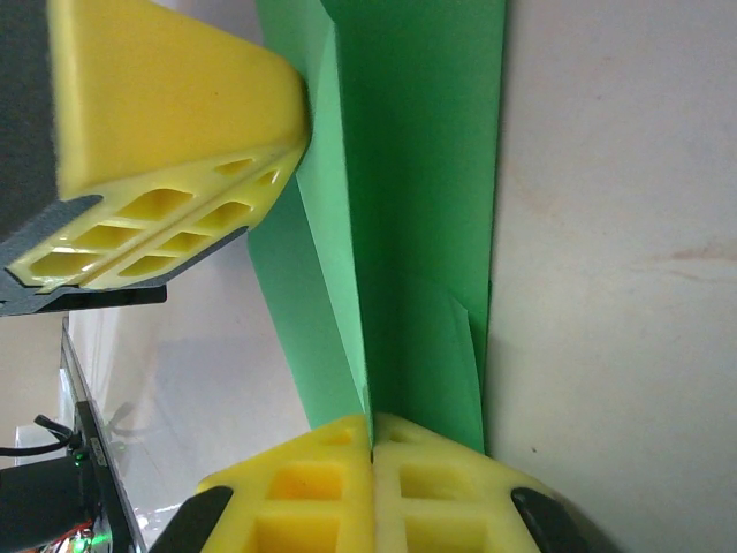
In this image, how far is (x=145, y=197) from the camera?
3.07 inches

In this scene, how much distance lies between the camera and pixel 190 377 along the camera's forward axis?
0.684 feet

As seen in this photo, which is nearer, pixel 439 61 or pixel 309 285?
pixel 439 61

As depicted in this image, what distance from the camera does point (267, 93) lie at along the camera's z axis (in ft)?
0.254

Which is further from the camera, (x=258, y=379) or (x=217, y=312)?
(x=217, y=312)

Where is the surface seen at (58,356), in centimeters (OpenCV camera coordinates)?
(-42.3, 11.0, 61.6)

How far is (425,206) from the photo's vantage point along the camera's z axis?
8.7 centimetres

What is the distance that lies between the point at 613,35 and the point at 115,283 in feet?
0.350

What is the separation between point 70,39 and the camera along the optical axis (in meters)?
0.064

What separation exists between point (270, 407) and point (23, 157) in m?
0.103

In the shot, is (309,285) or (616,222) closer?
(616,222)

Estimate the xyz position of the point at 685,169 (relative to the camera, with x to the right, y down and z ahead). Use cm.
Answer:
(4.2, -1.4, 5.9)

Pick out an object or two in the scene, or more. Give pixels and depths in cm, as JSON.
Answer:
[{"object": "green paper", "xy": [416, 196], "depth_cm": 8.8}]

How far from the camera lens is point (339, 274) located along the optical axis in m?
0.089

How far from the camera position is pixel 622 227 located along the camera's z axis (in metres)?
0.065

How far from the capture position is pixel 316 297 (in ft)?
0.413

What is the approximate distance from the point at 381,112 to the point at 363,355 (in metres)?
0.049

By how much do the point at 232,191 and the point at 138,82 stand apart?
0.97 inches
